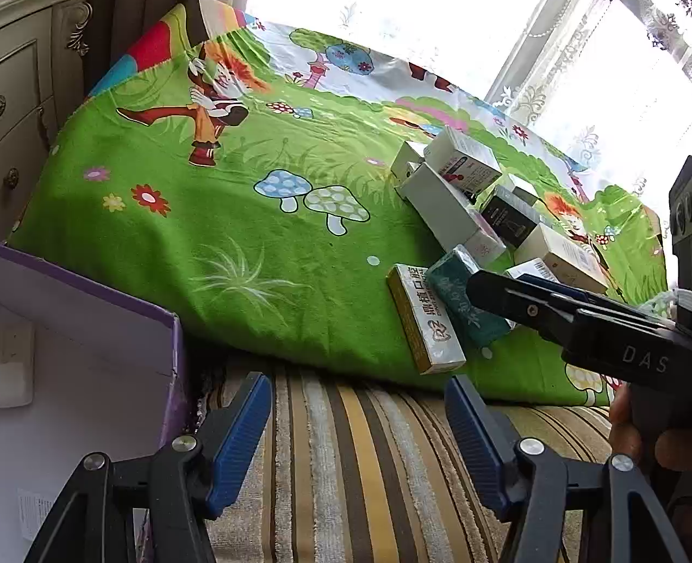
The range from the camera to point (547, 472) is 0.059 meters.
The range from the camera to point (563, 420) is 0.205 meters.
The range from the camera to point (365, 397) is 0.195 meters.
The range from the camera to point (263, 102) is 0.390 meters.
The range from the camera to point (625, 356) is 0.089 meters.
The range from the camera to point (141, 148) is 0.228 meters.
